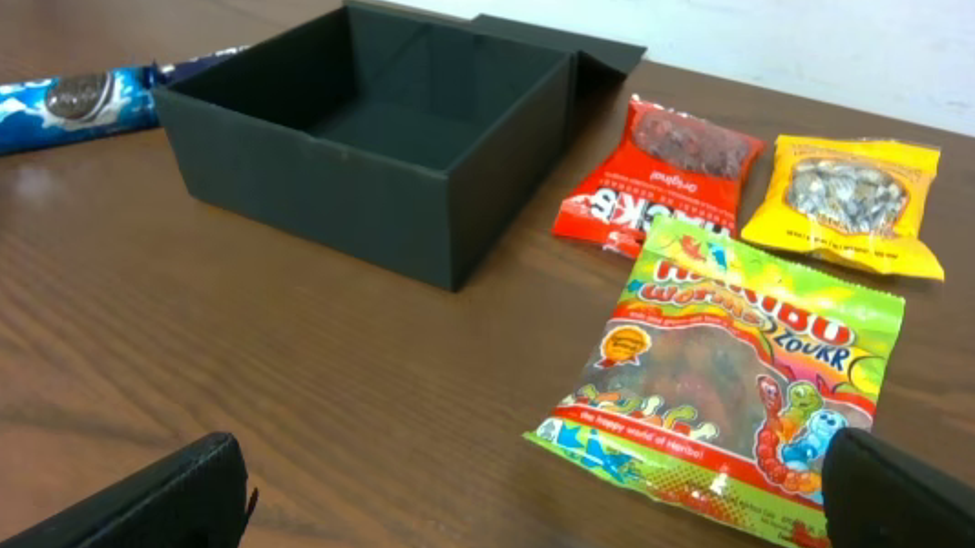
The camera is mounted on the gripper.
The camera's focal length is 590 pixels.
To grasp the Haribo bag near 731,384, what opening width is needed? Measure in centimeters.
12.0 centimeters.
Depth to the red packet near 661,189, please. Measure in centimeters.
38.0 centimeters.
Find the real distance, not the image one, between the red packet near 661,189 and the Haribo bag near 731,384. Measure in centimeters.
14.8 centimeters.
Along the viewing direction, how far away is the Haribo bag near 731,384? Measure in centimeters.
27.5 centimeters.
